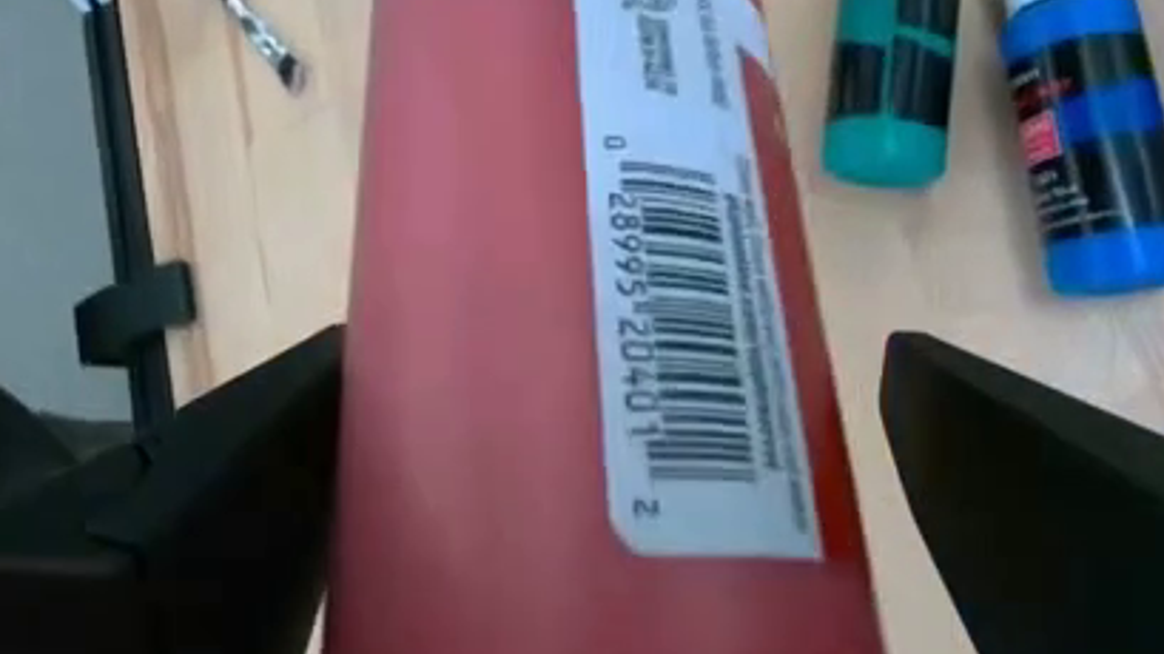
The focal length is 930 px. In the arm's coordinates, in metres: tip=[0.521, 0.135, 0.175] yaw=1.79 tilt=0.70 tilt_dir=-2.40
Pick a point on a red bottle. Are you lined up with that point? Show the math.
Red bottle: at (601, 561)
Going straight down, the gripper lands at: (631, 366)
Gap right in the image ≈ 0.011 m (measured in the arm's xy plane; from this camera angle, the point appears left of the landing spot)
Gap up in the image ≈ -0.017 m
Image right, in the arm's axes = (cos(yaw), sin(yaw)) = (cos(1.79), sin(1.79)) = (-0.217, 0.976)
Image up, in the arm's axes = (-sin(yaw), cos(yaw)) = (-0.976, -0.217)
Move = gap right · image right + gap up · image up = 0.011 · (-0.217, 0.976) + (-0.017) · (-0.976, -0.217) = (0.014, 0.014) m
Goal = tip + move = (0.521, 0.135) + (0.014, 0.014) = (0.535, 0.149) m
Length of the move = √(0.014² + 0.014²) = 0.01980 m
Lined up (within 0.02 m)? 0.01980 < 0.02, so yes
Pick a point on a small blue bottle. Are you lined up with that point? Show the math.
Small blue bottle: at (1105, 189)
Going straight down, the gripper lands at: (631, 366)
Gap right in the image ≈ 0.076 m
Gap up in the image ≈ 0.050 m
Image right, in the arm's axes = (cos(yaw), sin(yaw)) = (cos(1.79), sin(1.79)) = (-0.217, 0.976)
Image up, in the arm's axes = (-sin(yaw), cos(yaw)) = (-0.976, -0.217)
Move = gap right · image right + gap up · image up = 0.076 · (-0.217, 0.976) + 0.050 · (-0.976, -0.217) = (-0.065, 0.063) m
Goal = tip + move = (0.521, 0.135) + (-0.065, 0.063) = (0.456, 0.198) m
Length of the move = √((-0.065)² + 0.063²) = 0.091 m
Lined up (within 0.02 m)? 0.091 ≥ 0.02, so no
